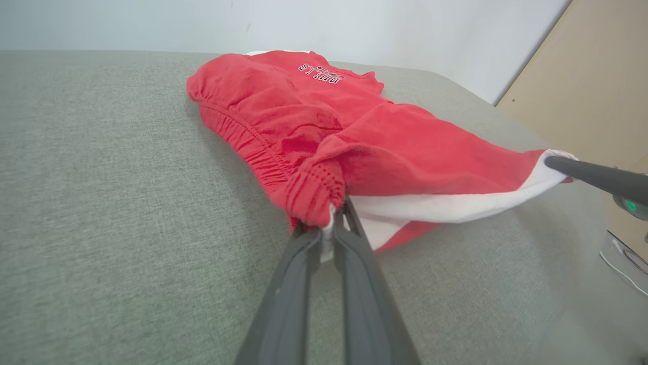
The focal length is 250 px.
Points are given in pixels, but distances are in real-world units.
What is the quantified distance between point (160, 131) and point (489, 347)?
11.15 inches

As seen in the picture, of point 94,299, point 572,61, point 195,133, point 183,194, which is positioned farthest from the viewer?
point 572,61

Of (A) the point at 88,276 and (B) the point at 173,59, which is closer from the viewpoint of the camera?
(A) the point at 88,276

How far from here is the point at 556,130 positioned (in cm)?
103.4

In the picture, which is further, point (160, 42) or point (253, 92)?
point (160, 42)

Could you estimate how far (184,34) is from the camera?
0.437 meters

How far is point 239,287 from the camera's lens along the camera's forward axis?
0.132 meters

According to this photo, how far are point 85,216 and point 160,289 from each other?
62 millimetres

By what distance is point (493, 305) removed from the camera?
0.180 meters

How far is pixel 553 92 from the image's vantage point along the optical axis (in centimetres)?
101.9

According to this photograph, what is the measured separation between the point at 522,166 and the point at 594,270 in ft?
0.522

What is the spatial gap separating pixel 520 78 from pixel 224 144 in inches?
56.94

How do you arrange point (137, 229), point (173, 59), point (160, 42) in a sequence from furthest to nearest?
point (160, 42) → point (173, 59) → point (137, 229)

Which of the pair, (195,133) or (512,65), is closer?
(195,133)

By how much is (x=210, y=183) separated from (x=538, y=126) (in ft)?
4.711

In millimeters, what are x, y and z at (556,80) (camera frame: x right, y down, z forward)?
(999, -488, 1001)

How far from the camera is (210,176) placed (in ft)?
0.562

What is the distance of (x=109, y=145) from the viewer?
0.164 metres

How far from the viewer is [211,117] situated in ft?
0.579

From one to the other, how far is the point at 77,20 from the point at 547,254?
709 mm

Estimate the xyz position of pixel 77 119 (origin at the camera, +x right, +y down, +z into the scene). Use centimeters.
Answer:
(-18.4, -5.5, 17.3)

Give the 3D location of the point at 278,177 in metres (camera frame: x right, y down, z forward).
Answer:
(-0.026, -0.009, 0.138)

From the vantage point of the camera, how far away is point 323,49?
1.941 feet
